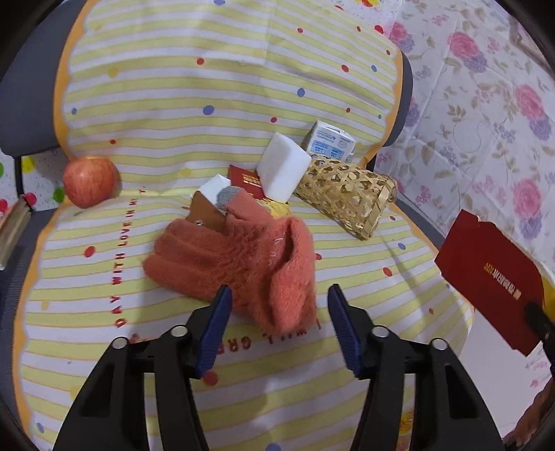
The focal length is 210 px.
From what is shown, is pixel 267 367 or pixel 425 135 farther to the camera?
pixel 425 135

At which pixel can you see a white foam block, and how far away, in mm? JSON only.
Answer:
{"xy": [283, 167], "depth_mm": 245}

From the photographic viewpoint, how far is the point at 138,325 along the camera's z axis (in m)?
0.119

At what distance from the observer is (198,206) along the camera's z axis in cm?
20.0

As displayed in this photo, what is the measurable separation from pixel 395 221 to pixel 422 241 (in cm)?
6.1

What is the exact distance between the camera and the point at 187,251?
15.3cm

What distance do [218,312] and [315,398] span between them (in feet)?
0.320

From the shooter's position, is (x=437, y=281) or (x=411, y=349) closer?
(x=411, y=349)

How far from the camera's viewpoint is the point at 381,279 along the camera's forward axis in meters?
0.225

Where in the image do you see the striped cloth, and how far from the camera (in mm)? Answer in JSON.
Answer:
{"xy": [208, 87], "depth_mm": 205}

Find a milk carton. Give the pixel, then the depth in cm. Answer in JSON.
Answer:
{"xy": [330, 141], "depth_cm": 29.8}

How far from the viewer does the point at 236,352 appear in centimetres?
12.5

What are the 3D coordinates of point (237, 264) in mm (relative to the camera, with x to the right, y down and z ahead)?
(-29, 20, 146)

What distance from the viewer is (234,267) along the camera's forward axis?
14.5 cm

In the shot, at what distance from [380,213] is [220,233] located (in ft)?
0.567

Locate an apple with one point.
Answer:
(90,180)

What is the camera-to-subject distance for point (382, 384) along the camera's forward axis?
0.048 meters

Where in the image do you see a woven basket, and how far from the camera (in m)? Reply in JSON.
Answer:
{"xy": [347, 194], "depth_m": 0.241}

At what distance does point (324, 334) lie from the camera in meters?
0.151

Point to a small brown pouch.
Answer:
(206, 213)

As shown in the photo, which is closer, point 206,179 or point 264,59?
point 264,59

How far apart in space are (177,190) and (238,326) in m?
0.222

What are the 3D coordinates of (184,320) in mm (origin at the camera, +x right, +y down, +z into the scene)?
(-65, 58, 129)
